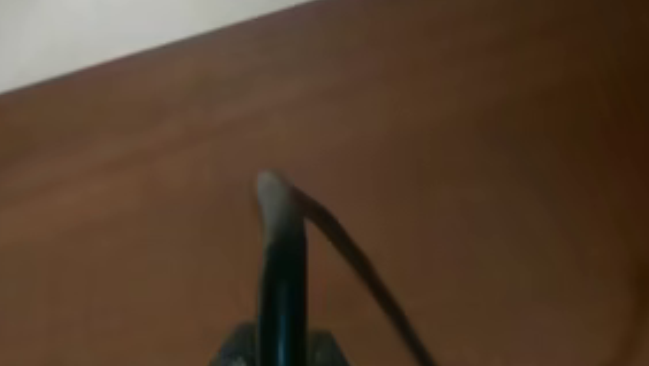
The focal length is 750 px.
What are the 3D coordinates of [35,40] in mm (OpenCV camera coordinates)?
(-247, -122, 619)

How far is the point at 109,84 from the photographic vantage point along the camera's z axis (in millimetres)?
658

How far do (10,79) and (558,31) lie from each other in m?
0.481

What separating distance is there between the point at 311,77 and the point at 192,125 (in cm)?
11.0

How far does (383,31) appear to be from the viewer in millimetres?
646

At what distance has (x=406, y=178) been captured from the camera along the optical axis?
0.587m

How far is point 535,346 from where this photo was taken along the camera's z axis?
20.68 inches

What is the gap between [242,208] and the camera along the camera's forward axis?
0.593 meters

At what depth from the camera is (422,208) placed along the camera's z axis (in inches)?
22.66

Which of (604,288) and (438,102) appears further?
(438,102)

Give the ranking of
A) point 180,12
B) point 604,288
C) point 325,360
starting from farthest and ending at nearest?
point 180,12, point 604,288, point 325,360

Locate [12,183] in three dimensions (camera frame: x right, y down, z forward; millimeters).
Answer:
(-266, 0, 628)

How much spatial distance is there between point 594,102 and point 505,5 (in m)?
0.116

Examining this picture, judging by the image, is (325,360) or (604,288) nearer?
(325,360)

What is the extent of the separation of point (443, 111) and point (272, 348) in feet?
1.770

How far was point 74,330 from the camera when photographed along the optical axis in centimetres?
56.7

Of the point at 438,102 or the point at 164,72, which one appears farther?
the point at 164,72

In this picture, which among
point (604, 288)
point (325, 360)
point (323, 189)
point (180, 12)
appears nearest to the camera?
point (325, 360)

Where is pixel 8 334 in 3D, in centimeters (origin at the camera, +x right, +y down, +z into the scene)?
(-24.1, 11.5, 57.2)

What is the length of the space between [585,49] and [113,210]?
16.05 inches

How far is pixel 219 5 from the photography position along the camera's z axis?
0.642 m

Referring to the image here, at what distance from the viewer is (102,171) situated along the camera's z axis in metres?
0.622

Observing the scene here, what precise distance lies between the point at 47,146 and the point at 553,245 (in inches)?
16.54
